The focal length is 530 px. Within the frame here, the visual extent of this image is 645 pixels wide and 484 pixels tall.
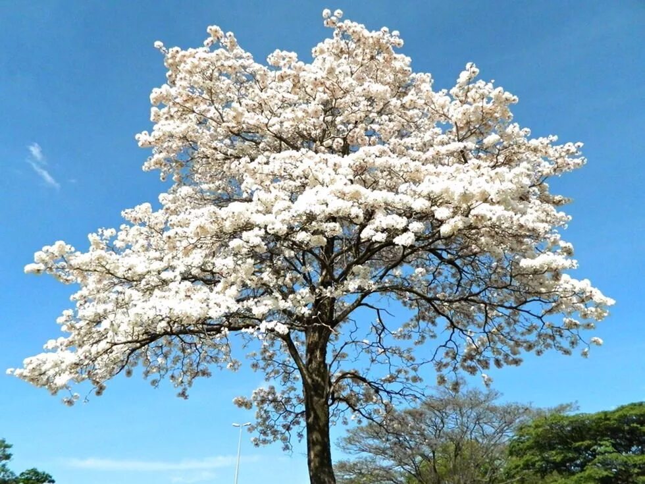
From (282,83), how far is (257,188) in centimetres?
225

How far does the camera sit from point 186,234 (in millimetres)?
7391

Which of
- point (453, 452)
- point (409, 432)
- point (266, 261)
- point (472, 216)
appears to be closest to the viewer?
point (472, 216)

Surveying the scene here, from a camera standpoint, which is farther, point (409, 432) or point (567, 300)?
point (409, 432)

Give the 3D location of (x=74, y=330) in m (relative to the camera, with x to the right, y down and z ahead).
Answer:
(-3.53, 1.27, 7.58)

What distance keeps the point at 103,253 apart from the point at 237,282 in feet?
5.99

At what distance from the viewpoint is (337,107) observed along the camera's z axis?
30.3ft

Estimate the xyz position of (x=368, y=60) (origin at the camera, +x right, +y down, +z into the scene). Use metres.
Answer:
(0.86, -3.37, 9.90)

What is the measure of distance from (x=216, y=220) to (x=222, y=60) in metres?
3.93

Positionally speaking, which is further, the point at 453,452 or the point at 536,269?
the point at 453,452

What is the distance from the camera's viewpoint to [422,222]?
23.9ft

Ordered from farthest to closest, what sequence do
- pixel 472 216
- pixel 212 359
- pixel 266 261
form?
pixel 212 359, pixel 266 261, pixel 472 216

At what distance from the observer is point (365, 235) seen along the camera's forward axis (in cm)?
669

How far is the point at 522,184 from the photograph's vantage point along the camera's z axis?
22.3 ft

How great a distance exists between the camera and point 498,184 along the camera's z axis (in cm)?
657

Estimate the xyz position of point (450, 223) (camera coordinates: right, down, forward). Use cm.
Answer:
(154, -22, 638)

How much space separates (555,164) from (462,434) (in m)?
17.3

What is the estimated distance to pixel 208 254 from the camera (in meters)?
7.97

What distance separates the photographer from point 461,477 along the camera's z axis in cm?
2273

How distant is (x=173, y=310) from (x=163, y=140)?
4.48m

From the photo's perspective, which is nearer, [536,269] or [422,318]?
[536,269]

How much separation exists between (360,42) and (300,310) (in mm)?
5295

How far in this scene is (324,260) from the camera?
315 inches
